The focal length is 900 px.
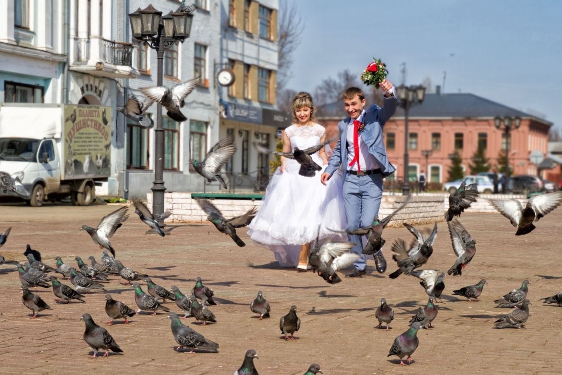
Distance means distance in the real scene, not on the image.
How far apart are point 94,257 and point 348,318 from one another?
5.30 m

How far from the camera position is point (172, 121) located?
40792 millimetres

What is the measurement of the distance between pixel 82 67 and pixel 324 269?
86.2 feet

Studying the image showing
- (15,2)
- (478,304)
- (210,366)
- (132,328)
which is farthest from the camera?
(15,2)

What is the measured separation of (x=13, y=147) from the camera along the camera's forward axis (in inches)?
1036

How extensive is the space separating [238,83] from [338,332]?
132ft

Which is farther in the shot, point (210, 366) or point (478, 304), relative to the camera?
point (478, 304)

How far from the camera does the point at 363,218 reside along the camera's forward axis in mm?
10968

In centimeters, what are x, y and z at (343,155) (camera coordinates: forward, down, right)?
(1103, -39, 76)

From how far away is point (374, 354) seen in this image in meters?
6.43

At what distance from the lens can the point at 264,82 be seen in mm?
50007

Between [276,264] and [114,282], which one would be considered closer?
[114,282]

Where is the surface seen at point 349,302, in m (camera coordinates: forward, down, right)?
(8.87, 1.13, 0.67)

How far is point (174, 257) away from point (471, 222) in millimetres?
11802

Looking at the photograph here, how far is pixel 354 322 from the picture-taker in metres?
7.73

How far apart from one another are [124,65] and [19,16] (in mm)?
5236

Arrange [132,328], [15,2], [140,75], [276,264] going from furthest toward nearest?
[140,75], [15,2], [276,264], [132,328]

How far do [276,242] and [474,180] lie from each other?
52.4 m

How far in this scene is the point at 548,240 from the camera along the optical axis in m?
17.5

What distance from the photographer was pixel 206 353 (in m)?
6.38

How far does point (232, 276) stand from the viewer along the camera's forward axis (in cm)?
1078

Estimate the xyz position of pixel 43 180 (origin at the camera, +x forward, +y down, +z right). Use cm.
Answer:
(2655, -19, -693)
